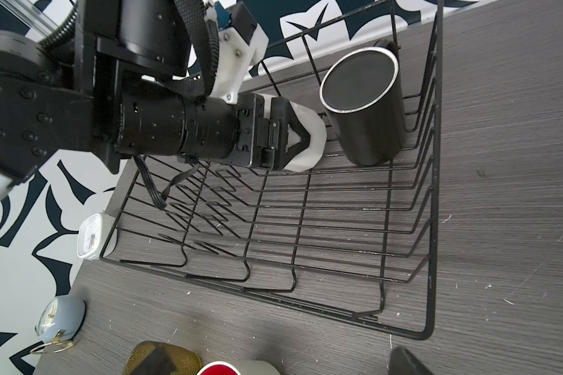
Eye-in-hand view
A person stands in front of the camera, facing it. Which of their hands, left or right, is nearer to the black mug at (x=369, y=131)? left
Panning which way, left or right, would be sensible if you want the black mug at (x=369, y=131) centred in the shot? right
